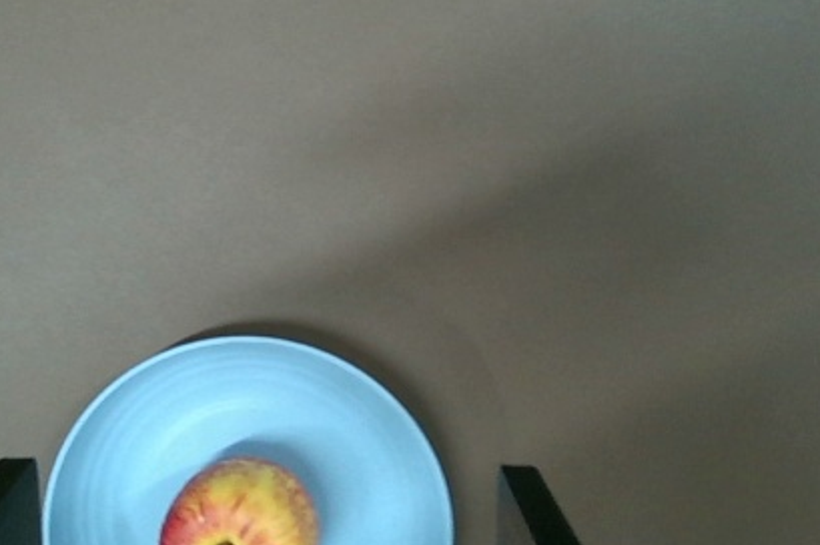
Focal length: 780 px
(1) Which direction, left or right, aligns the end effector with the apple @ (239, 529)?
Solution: left
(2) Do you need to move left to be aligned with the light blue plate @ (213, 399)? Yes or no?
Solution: Yes.
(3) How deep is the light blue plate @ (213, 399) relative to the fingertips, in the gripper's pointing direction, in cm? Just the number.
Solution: 22.1
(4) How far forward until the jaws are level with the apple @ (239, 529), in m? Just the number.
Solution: 0.166
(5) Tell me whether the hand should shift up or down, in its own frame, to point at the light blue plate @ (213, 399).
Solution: down
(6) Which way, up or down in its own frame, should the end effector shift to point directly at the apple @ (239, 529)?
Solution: down
